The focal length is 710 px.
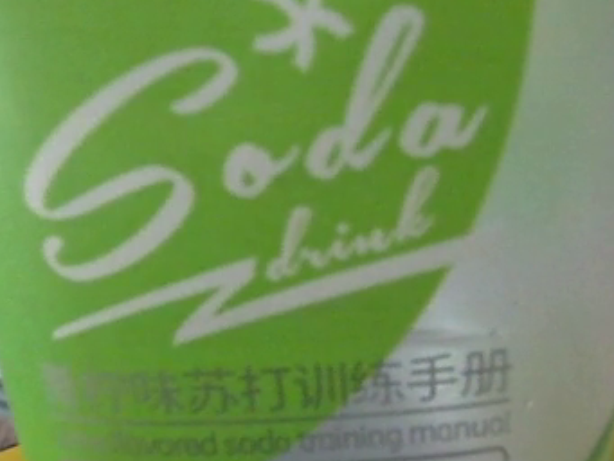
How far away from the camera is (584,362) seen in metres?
0.060

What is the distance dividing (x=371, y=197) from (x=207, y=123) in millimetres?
13

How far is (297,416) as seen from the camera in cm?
5.6

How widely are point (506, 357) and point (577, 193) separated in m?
0.014

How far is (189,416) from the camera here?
0.057 metres

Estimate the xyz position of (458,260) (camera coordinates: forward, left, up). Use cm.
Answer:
(5.4, -1.2, -0.2)

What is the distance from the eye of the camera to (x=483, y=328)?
56 mm

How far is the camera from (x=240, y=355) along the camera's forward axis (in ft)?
0.180

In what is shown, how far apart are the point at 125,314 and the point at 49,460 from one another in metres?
0.016

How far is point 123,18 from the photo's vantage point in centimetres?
4.8

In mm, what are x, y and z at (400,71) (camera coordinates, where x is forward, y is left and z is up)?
(49, -7, 11)

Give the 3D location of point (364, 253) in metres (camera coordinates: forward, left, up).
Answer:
(0.053, -0.004, -0.002)

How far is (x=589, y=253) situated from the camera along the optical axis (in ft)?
0.189

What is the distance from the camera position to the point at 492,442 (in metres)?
0.058

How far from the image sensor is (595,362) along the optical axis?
61 mm

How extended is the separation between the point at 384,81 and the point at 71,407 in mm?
36
